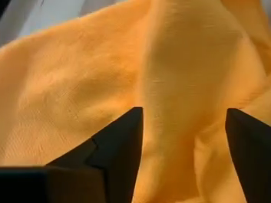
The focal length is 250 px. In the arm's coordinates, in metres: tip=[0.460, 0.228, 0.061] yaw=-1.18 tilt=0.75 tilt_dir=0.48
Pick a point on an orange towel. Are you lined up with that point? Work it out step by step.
Orange towel: pixel (188, 75)
Spot straight below the gripper: (189, 136)
Offset right in the picture ≈ 0.000 m
Offset up in the picture ≈ 0.036 m
Picture right, in the arm's axes = (cos(yaw), sin(yaw)) = (cos(-1.18), sin(-1.18)) = (0.381, -0.925)
Picture up, in the arm's axes = (-sin(yaw), cos(yaw)) = (0.925, 0.381)
Move = offset right × picture right + offset up × picture up = 0.000 × (0.381, -0.925) + 0.036 × (0.925, 0.381) = (0.033, 0.014) m
New position = tip + move = (0.460, 0.228) + (0.033, 0.014) = (0.493, 0.242) m
Distance to move = √(0.033² + 0.014²) = 0.036 m
Lined up (within 0.02 m)? 0.036 ≥ 0.02, so no
